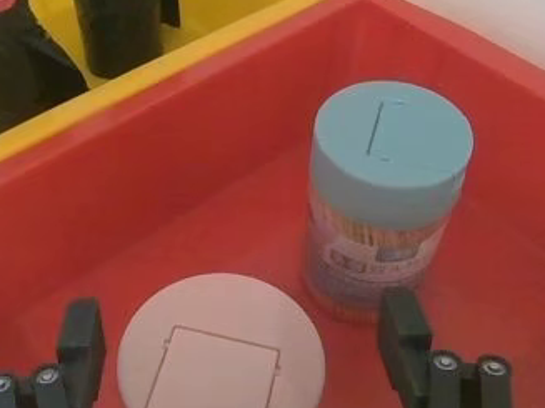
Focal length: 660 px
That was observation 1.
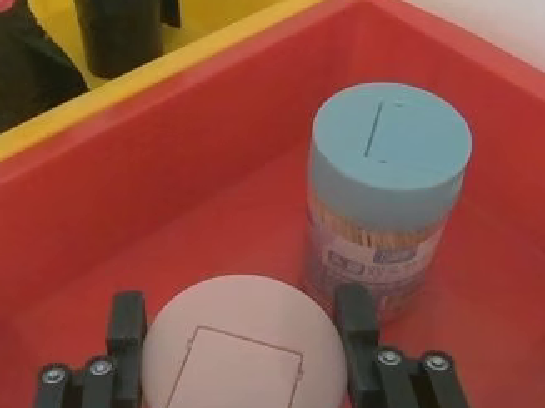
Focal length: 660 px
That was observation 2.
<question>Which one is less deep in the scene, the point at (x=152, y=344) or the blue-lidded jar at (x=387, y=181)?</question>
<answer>The point at (x=152, y=344).</answer>
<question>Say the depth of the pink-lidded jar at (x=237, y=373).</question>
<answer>15.2 cm.</answer>
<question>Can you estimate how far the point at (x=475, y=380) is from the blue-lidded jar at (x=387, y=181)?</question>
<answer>9.2 cm.</answer>
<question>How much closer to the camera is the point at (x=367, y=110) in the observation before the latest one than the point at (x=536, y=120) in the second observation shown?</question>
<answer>3.7 cm.</answer>
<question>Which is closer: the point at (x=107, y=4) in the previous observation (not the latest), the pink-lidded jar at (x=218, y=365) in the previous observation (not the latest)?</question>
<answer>The pink-lidded jar at (x=218, y=365) in the previous observation (not the latest).</answer>
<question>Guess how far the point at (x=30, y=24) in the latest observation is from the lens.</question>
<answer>25.1 cm.</answer>
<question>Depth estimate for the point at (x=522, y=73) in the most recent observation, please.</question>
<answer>24.7 cm.</answer>
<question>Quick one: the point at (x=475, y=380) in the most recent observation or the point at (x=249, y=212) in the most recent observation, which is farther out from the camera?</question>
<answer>The point at (x=249, y=212) in the most recent observation.</answer>
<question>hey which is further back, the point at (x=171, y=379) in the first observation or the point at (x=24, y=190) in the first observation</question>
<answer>The point at (x=24, y=190) in the first observation.</answer>
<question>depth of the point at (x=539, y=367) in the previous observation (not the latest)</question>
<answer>24.1 cm.</answer>
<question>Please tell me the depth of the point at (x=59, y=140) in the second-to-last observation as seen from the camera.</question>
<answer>21.6 cm.</answer>
